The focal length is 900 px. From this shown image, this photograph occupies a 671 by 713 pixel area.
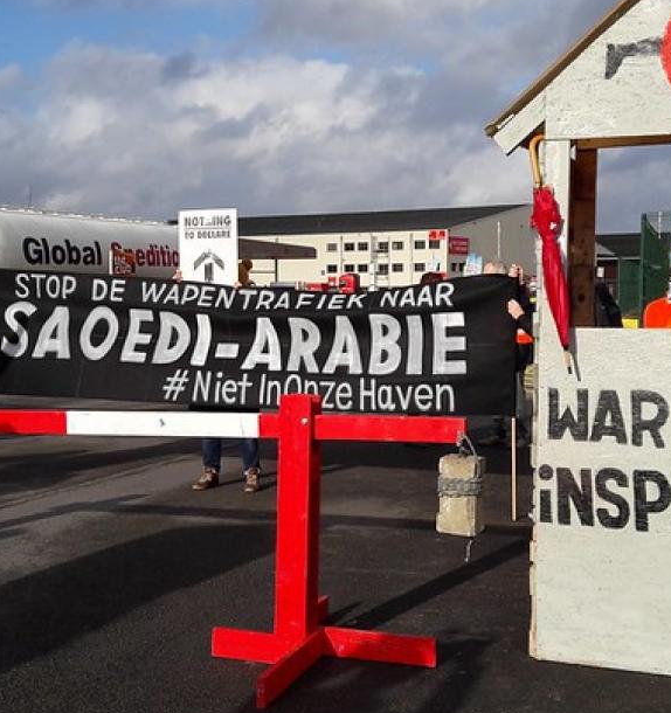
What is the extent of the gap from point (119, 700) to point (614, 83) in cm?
356

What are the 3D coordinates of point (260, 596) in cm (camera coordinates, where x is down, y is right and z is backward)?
(142, -44, -533)

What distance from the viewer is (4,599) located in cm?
535

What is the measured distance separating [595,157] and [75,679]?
387cm

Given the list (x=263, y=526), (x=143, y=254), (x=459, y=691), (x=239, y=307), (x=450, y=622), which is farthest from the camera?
(x=143, y=254)

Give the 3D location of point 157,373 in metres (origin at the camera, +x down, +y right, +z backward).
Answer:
(0.11, -1.12, -5.70)

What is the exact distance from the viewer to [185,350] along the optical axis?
18.9 feet

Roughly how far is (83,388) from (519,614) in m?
2.97

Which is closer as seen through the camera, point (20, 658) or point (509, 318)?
point (20, 658)

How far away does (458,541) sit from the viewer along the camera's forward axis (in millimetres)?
6525

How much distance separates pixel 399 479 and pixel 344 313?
3412 mm

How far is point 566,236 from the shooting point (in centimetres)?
429

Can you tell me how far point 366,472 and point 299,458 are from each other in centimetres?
488

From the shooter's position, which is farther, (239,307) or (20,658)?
(239,307)

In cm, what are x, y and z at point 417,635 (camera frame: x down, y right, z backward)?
(147, 43, -474)

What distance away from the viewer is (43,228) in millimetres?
16781

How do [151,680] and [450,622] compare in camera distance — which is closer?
[151,680]

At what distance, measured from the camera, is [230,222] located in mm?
9802

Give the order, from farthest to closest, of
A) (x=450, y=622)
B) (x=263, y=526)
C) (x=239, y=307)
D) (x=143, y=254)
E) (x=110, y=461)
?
(x=143, y=254) → (x=110, y=461) → (x=263, y=526) → (x=239, y=307) → (x=450, y=622)

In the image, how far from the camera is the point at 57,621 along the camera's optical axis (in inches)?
196

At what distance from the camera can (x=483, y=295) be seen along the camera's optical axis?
5645 millimetres

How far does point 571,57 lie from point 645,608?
8.48 ft

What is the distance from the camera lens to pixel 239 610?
509cm
